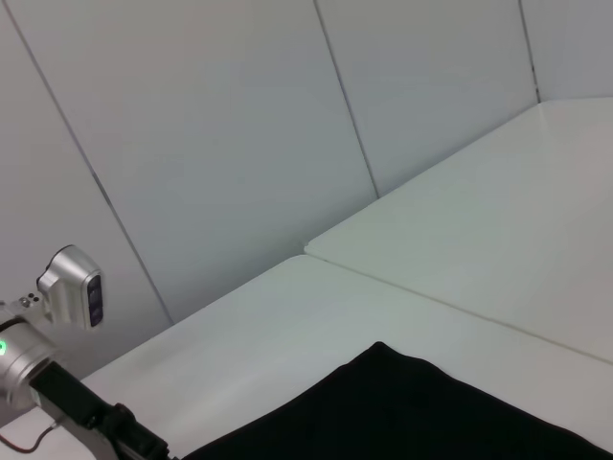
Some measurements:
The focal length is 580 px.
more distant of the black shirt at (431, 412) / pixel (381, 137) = Pixel (381, 137).
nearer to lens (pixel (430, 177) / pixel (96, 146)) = Pixel (96, 146).
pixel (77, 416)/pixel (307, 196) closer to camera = Pixel (77, 416).
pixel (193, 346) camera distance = 0.727 metres.
